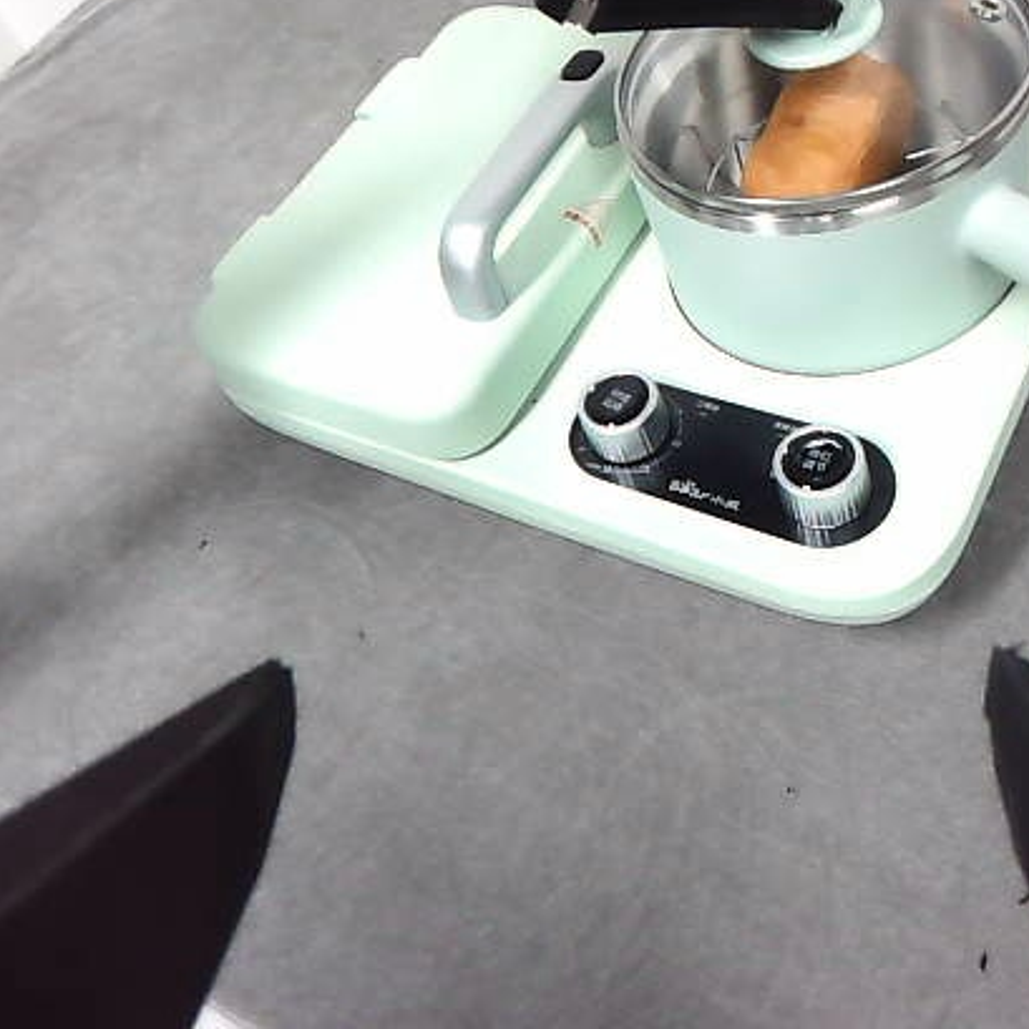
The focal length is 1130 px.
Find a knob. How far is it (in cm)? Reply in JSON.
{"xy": [823, 474], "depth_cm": 40.0}
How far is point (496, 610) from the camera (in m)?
0.49
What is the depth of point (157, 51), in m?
0.85
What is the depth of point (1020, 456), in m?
0.47
